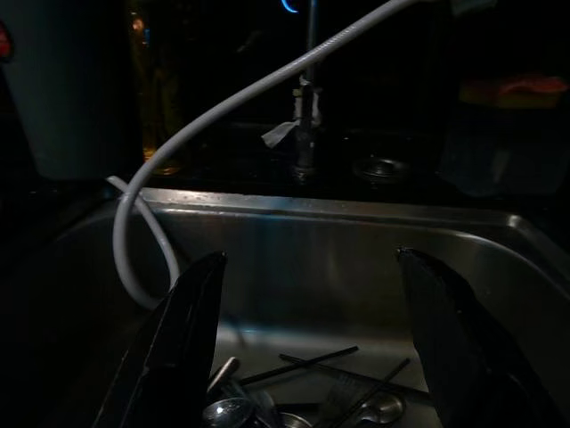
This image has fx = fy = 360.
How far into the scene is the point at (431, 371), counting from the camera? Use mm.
about 86 mm

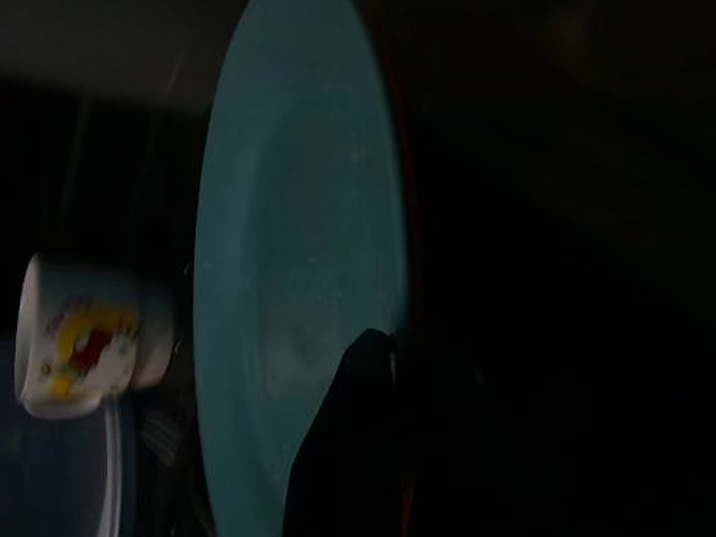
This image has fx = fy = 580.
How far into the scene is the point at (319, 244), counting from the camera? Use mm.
about 172 mm

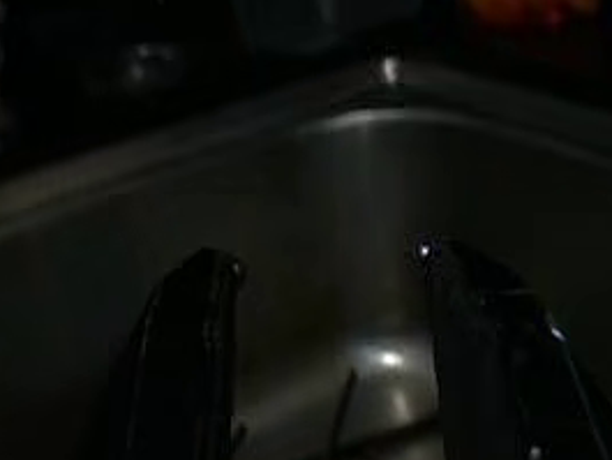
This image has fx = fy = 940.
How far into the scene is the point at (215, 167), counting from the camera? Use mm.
about 571 mm

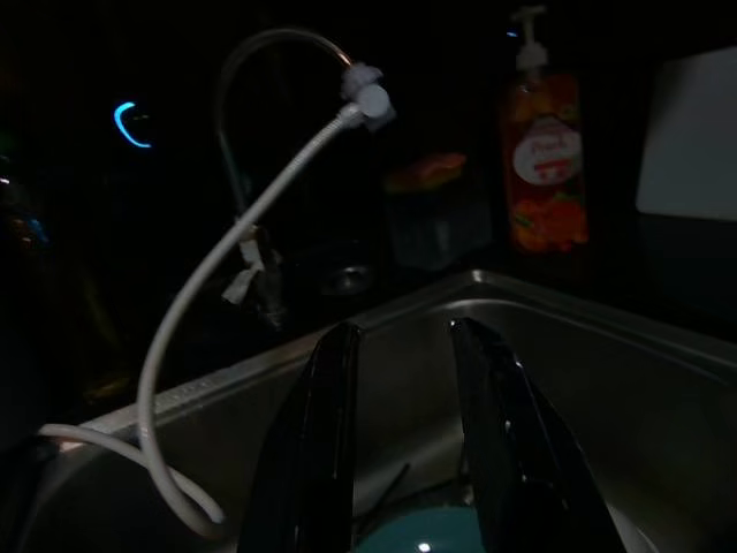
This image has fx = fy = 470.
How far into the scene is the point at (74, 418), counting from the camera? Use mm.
about 455 mm

